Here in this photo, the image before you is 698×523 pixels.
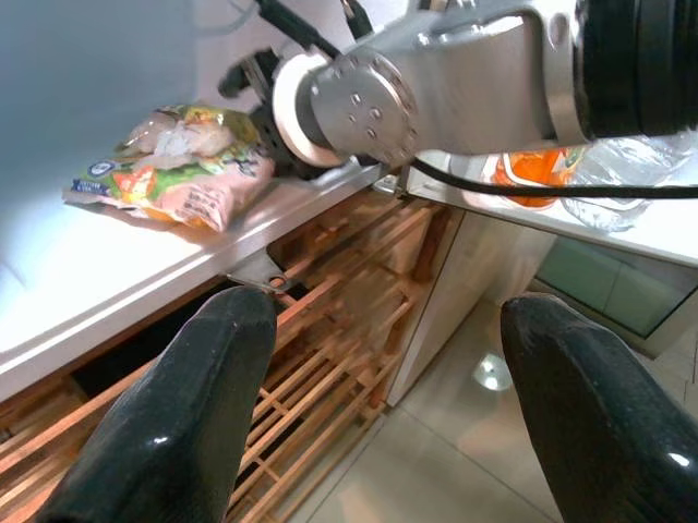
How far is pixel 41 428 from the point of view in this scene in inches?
9.71

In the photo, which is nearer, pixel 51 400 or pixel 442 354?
pixel 51 400

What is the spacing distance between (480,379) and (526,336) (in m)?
0.99

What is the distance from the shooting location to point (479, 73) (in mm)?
151

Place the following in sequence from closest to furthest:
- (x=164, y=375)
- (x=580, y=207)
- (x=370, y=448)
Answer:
(x=164, y=375)
(x=580, y=207)
(x=370, y=448)

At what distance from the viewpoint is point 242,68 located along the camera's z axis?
26.1 cm

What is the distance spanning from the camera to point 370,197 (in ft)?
1.52

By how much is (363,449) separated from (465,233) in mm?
508

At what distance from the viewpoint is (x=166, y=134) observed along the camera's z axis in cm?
33.5

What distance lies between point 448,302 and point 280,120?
59.0cm

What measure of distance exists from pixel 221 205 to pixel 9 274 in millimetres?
130

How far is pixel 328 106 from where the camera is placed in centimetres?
21.7

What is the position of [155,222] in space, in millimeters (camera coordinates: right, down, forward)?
(-140, -29, 309)

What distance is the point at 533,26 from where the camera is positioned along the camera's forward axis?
135mm

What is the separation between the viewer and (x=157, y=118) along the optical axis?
349mm

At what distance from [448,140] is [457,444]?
2.841ft

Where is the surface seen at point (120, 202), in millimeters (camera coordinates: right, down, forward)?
(-157, -41, 295)

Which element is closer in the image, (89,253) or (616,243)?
(89,253)

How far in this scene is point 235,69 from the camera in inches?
10.68

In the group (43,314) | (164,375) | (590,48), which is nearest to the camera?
(164,375)

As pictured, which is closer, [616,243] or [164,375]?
[164,375]

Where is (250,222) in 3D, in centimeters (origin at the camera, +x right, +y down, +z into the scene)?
(-8.0, -3.1, 33.9)

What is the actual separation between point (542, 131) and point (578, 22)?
0.04 metres
